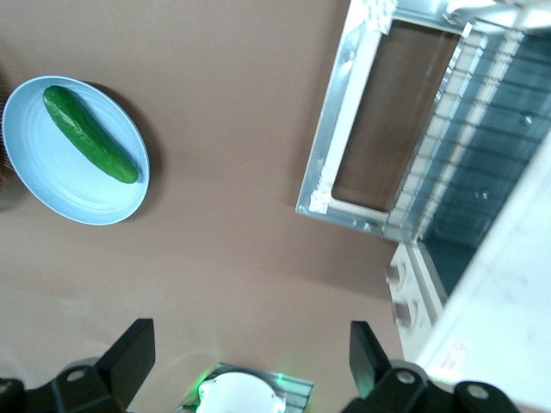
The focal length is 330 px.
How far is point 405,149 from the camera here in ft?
1.468

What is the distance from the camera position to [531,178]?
0.783 feet

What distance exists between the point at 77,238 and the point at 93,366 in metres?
0.571

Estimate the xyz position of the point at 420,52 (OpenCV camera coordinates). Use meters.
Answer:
(0.170, -0.185, 0.395)

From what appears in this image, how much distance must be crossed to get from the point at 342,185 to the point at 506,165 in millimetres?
202

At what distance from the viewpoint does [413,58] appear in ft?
1.308

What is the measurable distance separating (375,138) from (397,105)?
0.050 meters

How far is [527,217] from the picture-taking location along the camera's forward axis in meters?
0.250

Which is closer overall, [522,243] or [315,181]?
[522,243]

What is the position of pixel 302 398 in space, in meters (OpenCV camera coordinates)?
(0.050, 0.411, 0.704)

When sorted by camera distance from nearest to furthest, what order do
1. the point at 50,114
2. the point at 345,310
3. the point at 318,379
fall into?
the point at 50,114 → the point at 345,310 → the point at 318,379

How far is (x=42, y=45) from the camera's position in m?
0.445

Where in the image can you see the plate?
[61, 193]

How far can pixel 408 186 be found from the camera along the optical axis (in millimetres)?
428

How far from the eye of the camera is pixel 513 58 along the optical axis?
34.8 centimetres

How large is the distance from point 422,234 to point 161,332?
0.531 meters

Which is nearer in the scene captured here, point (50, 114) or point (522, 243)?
point (522, 243)

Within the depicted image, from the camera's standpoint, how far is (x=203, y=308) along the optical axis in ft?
2.045
